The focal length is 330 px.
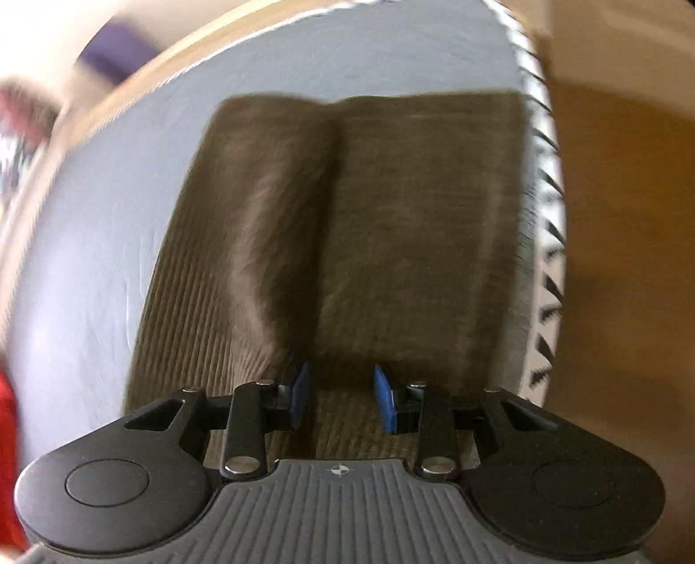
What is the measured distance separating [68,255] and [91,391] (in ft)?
1.209

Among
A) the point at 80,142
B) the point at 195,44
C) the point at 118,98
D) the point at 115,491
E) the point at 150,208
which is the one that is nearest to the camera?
the point at 115,491

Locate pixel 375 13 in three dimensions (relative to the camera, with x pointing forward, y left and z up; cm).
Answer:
(32.6, -3.9, 34.5)

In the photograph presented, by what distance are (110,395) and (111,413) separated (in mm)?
23

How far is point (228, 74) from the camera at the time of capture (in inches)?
16.48

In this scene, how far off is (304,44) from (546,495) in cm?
48.0

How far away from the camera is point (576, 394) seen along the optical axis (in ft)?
0.478

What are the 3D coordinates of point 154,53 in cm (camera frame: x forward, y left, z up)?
(85.5, 69.4, 84.8)

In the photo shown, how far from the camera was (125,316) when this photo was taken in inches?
13.47

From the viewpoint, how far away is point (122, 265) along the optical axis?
1.247 ft

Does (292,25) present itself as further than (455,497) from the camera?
Yes

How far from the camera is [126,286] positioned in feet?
1.183

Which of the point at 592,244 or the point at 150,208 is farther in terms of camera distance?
the point at 150,208

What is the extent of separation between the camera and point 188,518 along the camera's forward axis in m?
0.040

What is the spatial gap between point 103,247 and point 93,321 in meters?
0.127

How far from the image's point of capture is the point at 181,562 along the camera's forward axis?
30 millimetres

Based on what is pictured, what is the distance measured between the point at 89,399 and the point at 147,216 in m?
0.269

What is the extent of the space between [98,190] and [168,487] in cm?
73.0

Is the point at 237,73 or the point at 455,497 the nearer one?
the point at 455,497

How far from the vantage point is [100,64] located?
0.708m

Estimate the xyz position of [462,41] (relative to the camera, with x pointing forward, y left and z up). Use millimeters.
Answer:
(252, -115, 237)

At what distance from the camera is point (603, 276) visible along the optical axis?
0.515ft

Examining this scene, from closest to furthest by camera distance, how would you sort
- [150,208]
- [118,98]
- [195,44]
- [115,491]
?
[115,491] → [150,208] → [195,44] → [118,98]
